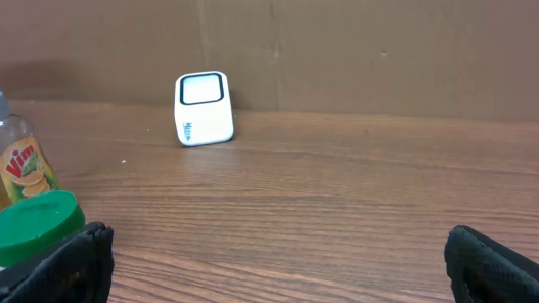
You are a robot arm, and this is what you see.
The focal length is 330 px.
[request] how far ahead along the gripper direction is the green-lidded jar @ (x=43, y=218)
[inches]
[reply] 5.4 in
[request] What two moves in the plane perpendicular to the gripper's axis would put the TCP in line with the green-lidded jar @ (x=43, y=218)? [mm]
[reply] left: 201 mm, then down: 114 mm
